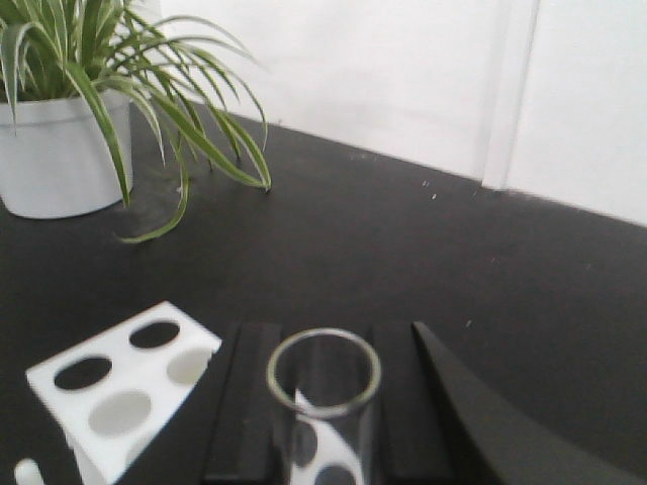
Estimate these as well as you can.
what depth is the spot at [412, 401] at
approximately 8.7 centimetres

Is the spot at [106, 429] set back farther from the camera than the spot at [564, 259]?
no

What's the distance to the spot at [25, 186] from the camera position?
approximately 53.3 centimetres

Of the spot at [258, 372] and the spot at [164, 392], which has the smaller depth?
the spot at [258, 372]

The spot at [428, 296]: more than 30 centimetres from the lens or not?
yes

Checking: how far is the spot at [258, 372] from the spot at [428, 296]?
approximately 35.5 centimetres

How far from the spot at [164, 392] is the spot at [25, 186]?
approximately 42.1 centimetres

